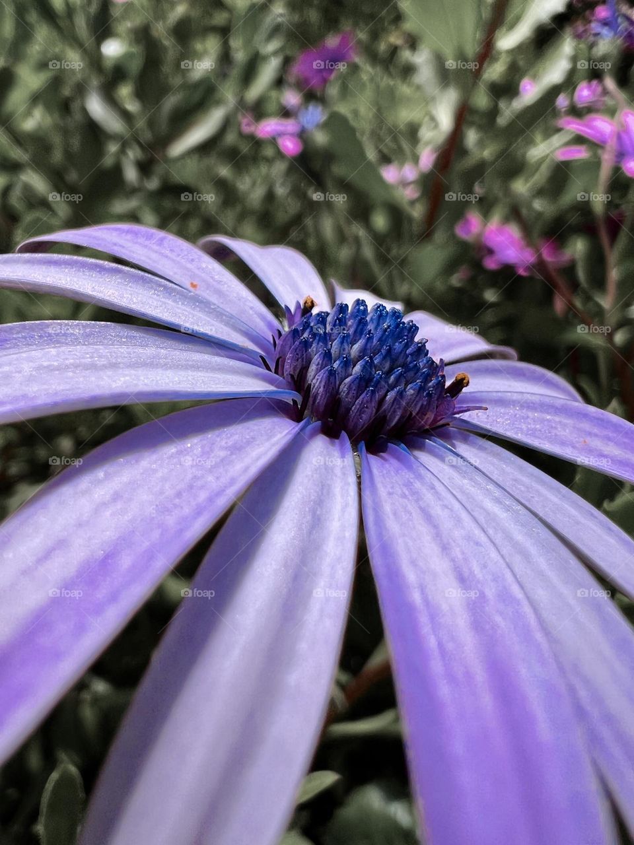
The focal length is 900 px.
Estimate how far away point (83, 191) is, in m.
0.116
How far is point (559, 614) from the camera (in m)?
0.060
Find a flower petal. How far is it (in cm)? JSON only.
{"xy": [169, 266], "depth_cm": 8.1}
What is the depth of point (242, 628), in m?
0.052
